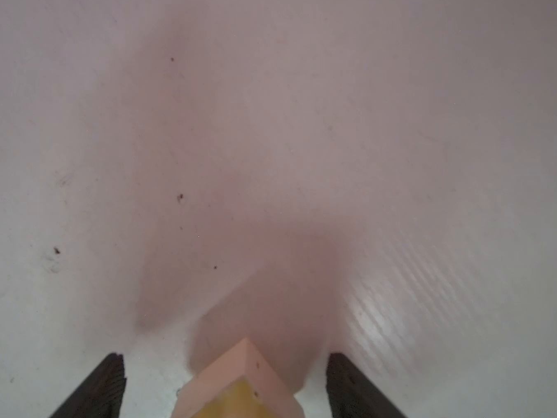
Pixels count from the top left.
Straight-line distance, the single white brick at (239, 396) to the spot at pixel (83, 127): 101 mm.
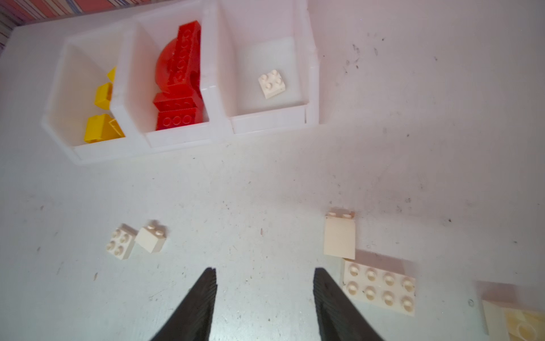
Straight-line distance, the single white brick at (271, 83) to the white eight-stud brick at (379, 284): 263 mm.
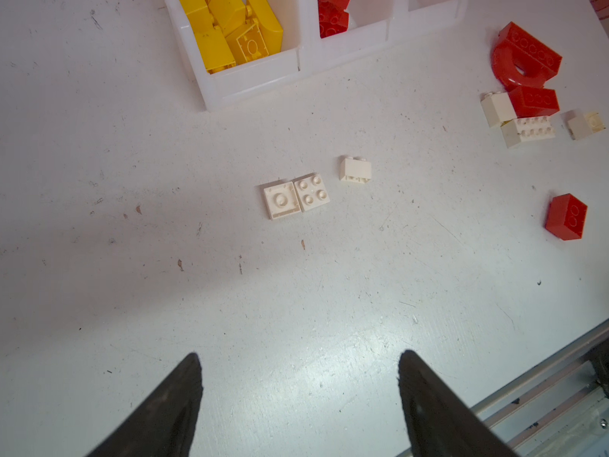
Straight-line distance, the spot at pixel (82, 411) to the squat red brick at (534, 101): 616 mm.
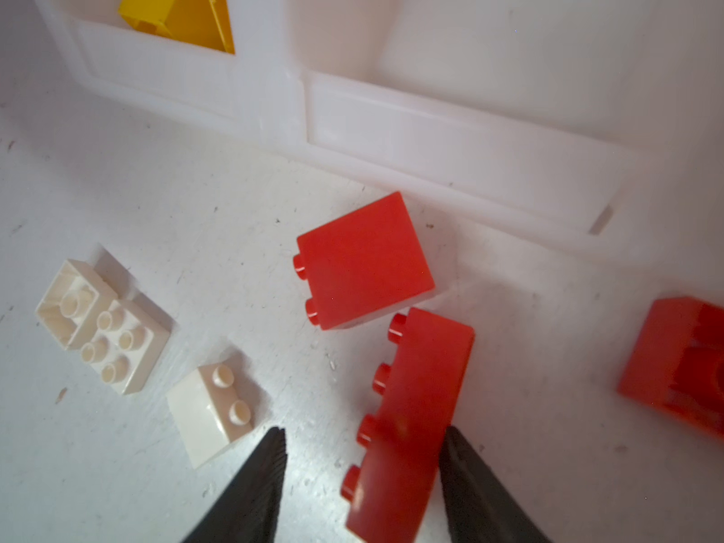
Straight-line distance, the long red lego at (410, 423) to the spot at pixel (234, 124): 117 mm.
